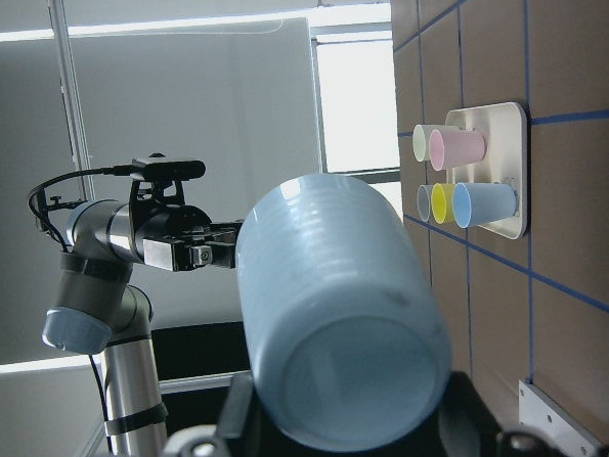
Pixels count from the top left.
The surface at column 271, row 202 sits 17.3 cm from the camera.
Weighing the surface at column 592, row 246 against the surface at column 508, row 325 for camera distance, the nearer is the surface at column 592, row 246.
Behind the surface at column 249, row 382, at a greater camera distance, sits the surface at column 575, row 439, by 51.4 cm.
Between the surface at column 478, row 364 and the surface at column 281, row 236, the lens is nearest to the surface at column 281, row 236.
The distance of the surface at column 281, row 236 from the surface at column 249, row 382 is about 4.6 cm.
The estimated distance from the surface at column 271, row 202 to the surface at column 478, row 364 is 96.8 cm.
